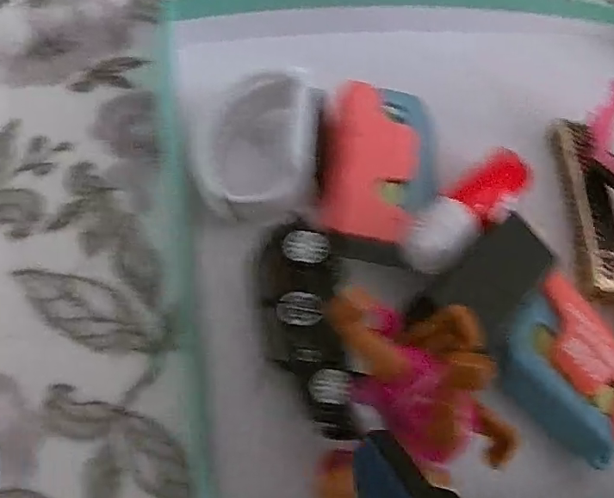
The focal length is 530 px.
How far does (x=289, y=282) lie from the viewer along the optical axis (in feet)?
0.545

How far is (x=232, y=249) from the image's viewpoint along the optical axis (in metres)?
0.201

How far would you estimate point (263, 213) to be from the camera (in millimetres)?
193

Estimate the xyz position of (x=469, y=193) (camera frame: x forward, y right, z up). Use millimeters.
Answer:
(182, 58, 20)

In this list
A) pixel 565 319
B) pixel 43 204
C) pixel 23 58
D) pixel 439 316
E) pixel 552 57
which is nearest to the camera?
pixel 439 316

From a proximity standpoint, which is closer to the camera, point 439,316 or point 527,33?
point 439,316

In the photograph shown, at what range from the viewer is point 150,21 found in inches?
9.47

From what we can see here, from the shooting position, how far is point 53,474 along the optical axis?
0.163m

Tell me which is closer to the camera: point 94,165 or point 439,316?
point 439,316

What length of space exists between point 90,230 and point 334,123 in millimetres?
108

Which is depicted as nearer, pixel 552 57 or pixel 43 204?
pixel 43 204

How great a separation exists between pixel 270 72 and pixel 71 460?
0.166 meters

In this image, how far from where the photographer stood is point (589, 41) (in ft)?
0.897

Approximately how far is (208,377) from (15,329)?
0.080 metres

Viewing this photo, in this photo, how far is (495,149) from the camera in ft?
0.763

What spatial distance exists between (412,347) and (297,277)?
42 millimetres

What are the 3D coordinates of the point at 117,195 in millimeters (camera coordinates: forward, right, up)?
(209, -77, 23)

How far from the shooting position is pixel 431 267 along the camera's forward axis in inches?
6.73

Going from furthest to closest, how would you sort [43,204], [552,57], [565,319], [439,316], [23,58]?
[552,57], [23,58], [43,204], [565,319], [439,316]

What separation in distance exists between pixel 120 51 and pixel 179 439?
0.607 ft

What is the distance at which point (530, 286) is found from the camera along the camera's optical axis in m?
0.164

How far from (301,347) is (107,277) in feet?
0.282

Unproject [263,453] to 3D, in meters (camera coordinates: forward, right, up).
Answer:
(0.173, -0.013, -0.070)
